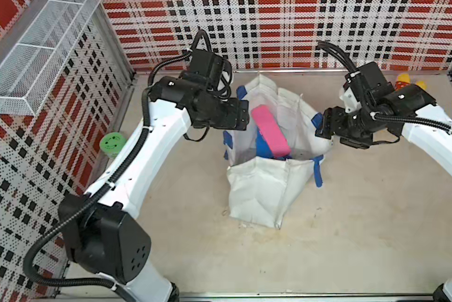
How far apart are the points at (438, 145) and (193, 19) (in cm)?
85.3
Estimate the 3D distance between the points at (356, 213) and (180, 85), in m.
0.591
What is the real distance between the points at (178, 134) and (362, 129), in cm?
35.2
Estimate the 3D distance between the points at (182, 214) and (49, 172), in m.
0.342
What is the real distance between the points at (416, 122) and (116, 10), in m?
0.950
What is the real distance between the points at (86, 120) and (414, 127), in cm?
91.4
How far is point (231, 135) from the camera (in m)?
0.814
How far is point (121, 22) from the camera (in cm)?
111.0
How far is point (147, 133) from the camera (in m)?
0.505
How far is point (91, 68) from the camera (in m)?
1.053
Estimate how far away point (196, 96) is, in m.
0.567
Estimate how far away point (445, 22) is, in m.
1.122
